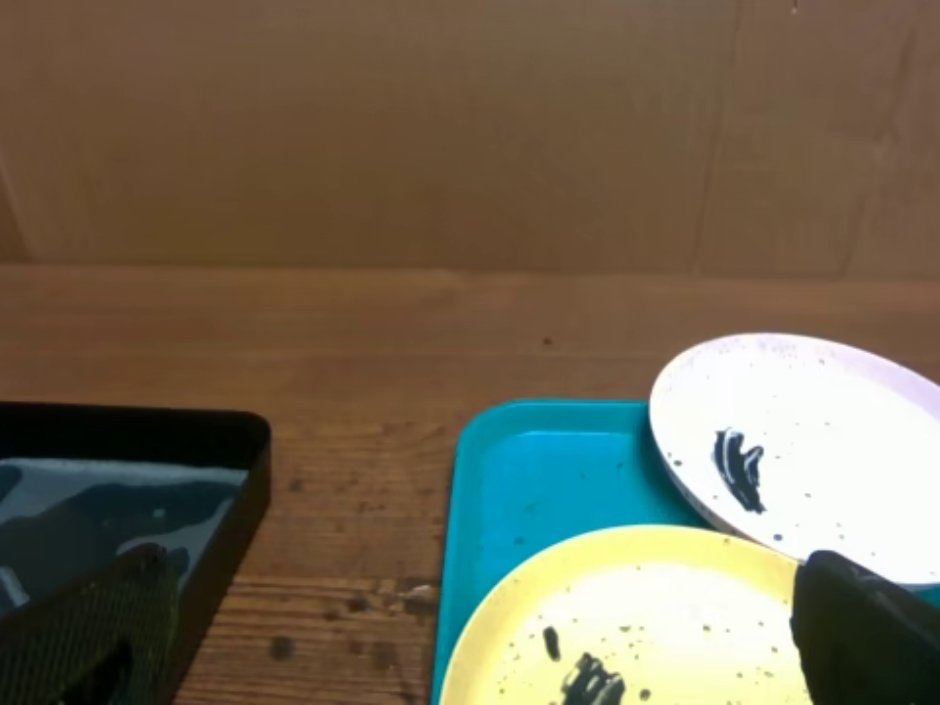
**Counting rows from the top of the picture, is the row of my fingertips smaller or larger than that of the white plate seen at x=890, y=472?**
larger

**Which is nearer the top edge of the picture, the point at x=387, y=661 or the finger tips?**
the finger tips

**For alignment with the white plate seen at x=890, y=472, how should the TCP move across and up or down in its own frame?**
22cm to the right / 14cm down

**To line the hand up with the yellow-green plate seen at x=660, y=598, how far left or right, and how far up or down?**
8cm to the right / 15cm down

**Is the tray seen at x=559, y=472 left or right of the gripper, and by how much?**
4cm to the right

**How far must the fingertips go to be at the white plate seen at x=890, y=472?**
approx. 34cm

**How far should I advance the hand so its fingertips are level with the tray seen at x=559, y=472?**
approx. 22cm

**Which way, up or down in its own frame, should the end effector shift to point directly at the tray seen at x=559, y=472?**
down

